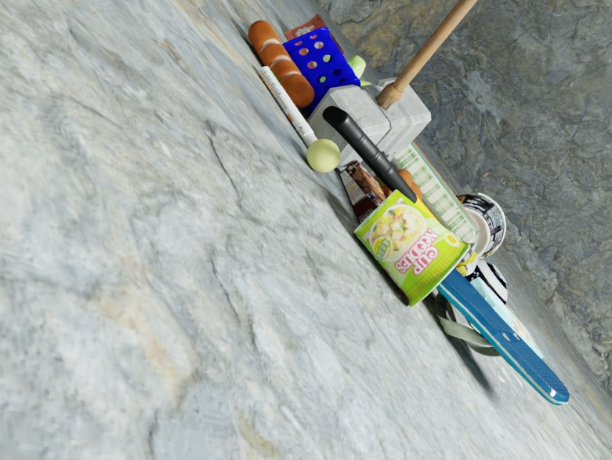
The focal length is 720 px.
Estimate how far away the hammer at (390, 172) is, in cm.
88.6
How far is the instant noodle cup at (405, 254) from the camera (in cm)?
82.2
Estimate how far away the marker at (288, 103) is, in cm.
94.0
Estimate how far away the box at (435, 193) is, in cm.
126.5
